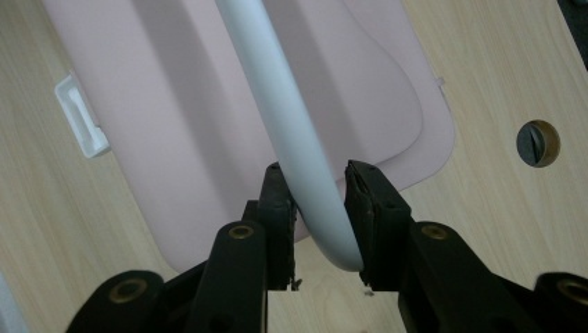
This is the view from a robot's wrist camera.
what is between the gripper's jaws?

a pale bluish-white bar

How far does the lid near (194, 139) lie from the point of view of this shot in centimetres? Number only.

12.3

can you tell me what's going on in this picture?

a black gripper has its jaws around a pale bluish-white bar, with a pink plastic lid or box below it on a light wood-look surface.

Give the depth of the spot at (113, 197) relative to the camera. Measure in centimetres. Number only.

27.2

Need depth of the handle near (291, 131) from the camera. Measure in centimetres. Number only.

7.0

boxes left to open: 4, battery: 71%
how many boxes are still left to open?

there are 4 boxes left to open.

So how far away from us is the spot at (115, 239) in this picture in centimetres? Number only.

27.1

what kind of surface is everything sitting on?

a light wood-look surface

